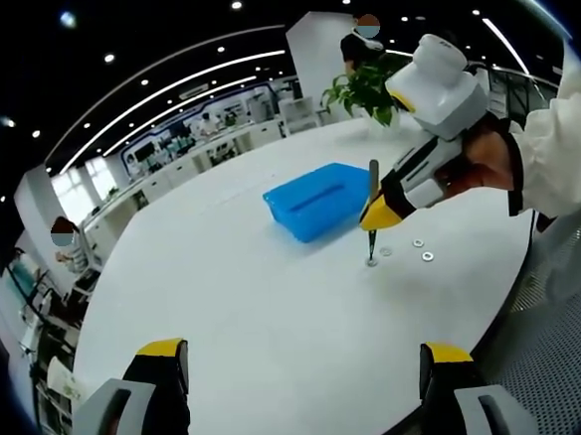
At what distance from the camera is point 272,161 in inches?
29.09

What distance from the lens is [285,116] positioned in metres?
2.561

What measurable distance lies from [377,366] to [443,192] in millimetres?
158

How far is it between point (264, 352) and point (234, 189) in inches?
19.62

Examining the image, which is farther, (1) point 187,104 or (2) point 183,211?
(1) point 187,104

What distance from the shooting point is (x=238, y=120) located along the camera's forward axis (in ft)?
16.057

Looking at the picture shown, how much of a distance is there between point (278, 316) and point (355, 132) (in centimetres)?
82.7

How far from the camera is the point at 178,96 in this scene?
164.78 inches

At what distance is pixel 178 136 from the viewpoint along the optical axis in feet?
14.871

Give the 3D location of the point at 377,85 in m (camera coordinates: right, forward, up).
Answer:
(0.246, 0.501, 0.405)

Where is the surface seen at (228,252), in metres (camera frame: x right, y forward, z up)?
(-0.106, 0.341, -0.058)

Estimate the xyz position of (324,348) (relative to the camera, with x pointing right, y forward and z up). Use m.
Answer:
(0.030, 0.166, -0.121)

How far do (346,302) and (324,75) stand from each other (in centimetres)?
342.4

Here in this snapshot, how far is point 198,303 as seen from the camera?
0.262m

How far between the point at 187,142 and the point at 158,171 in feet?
9.619

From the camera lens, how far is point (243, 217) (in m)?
0.434

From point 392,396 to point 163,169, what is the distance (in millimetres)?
2770

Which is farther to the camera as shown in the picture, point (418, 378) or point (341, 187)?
point (341, 187)

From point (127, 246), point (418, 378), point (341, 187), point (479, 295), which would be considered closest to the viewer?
point (418, 378)

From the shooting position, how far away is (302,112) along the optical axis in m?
2.590

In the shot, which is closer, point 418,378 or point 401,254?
point 418,378

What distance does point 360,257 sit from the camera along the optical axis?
249 mm

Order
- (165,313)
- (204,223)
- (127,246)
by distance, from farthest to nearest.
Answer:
1. (127,246)
2. (204,223)
3. (165,313)
